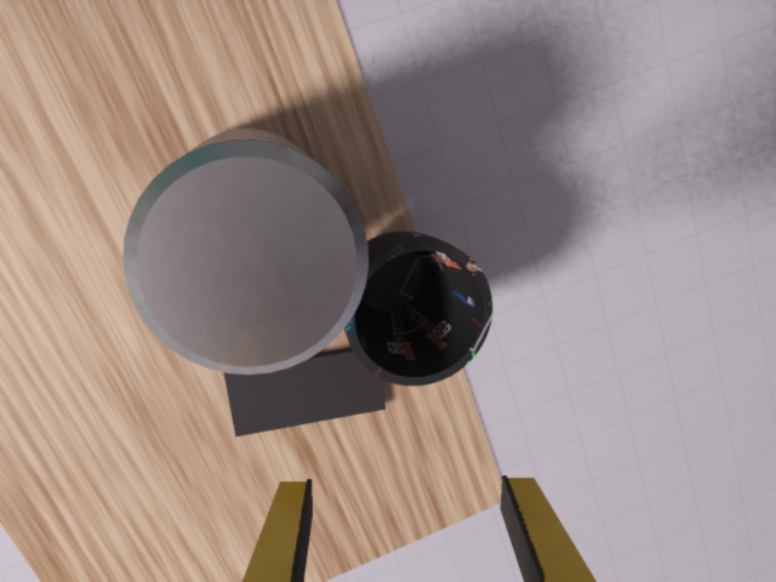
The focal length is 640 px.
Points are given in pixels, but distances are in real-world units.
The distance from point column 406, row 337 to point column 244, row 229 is 5.2 inches.
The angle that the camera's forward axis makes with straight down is 20°.
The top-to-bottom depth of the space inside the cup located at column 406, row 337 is 2.4 inches.
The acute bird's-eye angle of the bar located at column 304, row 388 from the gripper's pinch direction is 6°.
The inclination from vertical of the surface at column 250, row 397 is 90°.
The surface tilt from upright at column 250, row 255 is 90°.
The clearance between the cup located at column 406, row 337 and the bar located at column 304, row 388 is 0.6 inches.
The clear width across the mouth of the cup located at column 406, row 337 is 2.0 inches.
